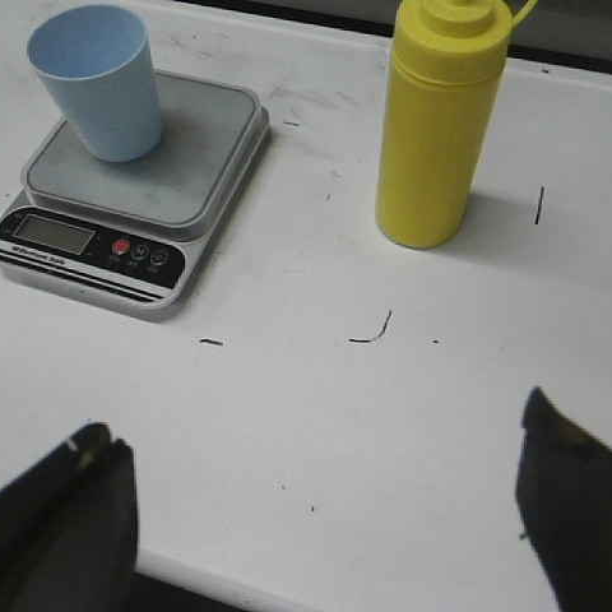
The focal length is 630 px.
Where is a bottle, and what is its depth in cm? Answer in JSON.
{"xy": [448, 56], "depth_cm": 31.8}
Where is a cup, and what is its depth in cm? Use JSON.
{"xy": [88, 54], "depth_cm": 43.0}
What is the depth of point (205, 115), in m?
0.480
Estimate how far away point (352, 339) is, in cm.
41.6
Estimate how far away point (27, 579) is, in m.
0.072
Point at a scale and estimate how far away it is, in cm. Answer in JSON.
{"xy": [114, 236], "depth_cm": 43.9}
